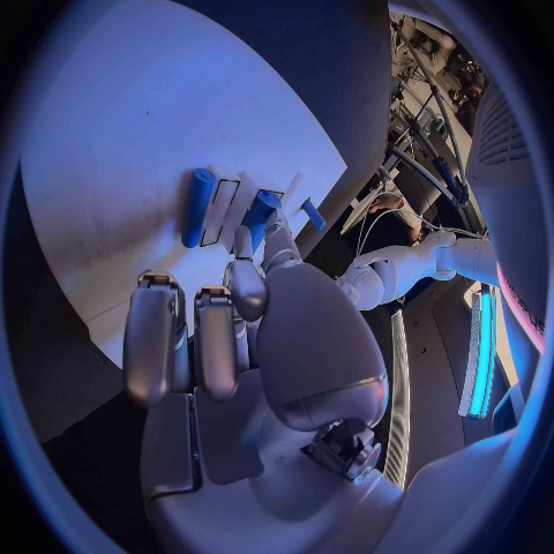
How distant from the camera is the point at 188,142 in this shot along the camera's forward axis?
68mm

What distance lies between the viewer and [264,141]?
4.18 inches

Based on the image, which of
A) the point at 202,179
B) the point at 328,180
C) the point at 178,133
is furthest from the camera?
the point at 328,180

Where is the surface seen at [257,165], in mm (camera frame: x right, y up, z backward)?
(-13, 76, -121)

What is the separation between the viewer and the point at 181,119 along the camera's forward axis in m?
0.056

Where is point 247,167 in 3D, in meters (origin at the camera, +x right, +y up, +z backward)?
(-0.021, 0.071, -0.115)

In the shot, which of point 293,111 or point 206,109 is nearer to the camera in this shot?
point 206,109

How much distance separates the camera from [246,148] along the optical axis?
100 millimetres

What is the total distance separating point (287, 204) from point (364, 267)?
0.242 metres

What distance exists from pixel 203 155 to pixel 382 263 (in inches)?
15.75

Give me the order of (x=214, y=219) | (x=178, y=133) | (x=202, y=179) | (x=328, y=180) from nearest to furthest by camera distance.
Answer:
(x=178, y=133)
(x=202, y=179)
(x=214, y=219)
(x=328, y=180)

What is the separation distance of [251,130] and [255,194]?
4.0 centimetres

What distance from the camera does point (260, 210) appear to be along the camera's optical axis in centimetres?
12.5

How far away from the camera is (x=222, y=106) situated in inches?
2.59

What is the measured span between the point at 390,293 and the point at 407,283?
66mm

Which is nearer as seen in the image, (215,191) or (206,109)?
(206,109)

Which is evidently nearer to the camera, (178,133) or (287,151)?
(178,133)

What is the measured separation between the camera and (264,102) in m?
0.079

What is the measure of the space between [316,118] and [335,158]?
10.8 centimetres

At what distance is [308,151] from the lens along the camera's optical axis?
0.153 m

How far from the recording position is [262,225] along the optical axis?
13.4cm

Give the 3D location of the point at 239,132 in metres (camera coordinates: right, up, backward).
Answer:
(-0.022, 0.077, -0.086)

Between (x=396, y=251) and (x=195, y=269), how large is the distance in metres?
0.447
